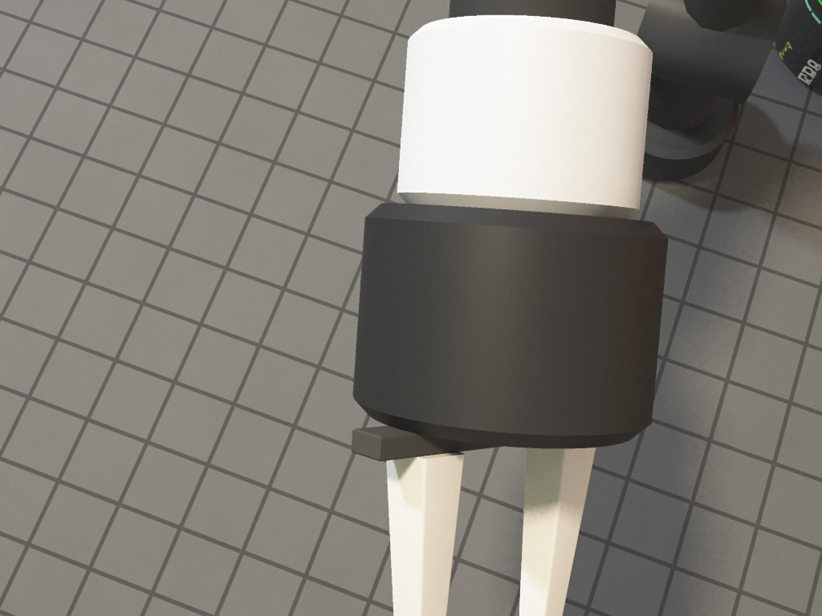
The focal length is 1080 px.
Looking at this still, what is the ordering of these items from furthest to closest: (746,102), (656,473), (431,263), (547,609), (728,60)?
(746,102)
(656,473)
(728,60)
(547,609)
(431,263)

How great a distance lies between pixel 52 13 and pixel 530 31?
0.477m

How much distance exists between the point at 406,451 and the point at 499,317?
0.134 ft

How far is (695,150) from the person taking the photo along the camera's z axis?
579mm

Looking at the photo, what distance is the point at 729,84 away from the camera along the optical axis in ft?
1.684

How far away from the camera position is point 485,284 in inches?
9.70

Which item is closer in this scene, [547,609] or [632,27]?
[547,609]

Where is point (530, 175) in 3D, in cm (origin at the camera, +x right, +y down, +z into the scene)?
(2.8, -3.1, 25.1)

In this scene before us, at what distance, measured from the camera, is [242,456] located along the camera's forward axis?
56.0cm

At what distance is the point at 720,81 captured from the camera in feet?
1.685

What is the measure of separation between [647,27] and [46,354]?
35.2 cm

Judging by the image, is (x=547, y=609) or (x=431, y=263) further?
(x=547, y=609)

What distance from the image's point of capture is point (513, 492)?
1.819ft

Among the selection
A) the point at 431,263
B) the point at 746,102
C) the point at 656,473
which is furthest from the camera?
the point at 746,102

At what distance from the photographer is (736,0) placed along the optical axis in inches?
19.06

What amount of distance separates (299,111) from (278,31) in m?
0.055

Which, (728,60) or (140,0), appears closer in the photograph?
(728,60)

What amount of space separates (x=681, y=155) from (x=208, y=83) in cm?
27.4

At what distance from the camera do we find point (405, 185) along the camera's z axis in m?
0.271

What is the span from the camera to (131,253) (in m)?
0.596

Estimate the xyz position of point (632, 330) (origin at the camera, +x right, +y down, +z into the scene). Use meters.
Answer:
(0.053, 0.005, 0.257)

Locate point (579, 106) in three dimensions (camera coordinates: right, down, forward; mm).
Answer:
(39, -47, 252)

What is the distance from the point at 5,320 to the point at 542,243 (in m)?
0.421
